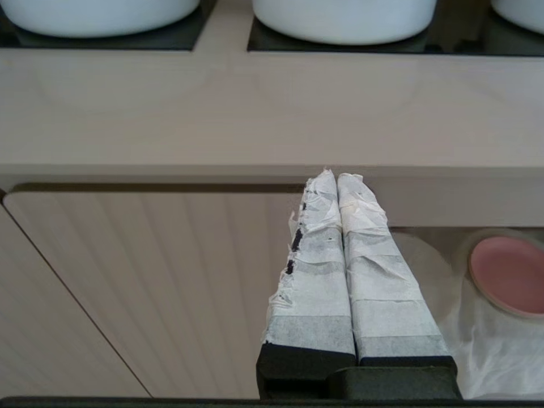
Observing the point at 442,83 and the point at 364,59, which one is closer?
the point at 442,83

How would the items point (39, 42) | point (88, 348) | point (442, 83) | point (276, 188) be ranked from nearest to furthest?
point (276, 188) < point (442, 83) < point (39, 42) < point (88, 348)

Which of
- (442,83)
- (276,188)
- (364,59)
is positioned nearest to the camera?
(276,188)

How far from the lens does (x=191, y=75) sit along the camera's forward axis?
50.8 cm

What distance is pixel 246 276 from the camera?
19.18 inches

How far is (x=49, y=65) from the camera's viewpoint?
1.774 feet

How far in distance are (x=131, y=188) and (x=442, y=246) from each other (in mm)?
684

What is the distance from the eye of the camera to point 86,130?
426 millimetres

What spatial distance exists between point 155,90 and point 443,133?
35.4 cm

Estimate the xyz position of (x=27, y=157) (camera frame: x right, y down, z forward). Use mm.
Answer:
(-244, -46, 394)

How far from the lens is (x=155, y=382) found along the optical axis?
76.5 centimetres

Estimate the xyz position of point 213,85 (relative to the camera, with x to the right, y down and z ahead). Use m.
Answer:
(-0.074, -0.152, 0.487)

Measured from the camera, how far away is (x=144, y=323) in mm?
589

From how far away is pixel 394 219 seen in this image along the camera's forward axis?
0.413 m

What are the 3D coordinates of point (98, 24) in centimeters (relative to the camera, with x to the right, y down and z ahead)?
(-25.4, -26.5, 57.4)

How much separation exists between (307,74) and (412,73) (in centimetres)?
14.6

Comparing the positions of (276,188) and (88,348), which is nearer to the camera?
(276,188)

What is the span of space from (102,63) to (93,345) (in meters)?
0.454

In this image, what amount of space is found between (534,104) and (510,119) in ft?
0.189

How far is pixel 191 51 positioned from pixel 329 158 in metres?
0.314

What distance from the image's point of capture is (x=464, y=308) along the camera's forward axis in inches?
27.73

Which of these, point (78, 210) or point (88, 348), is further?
point (88, 348)

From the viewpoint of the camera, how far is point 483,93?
0.461 meters
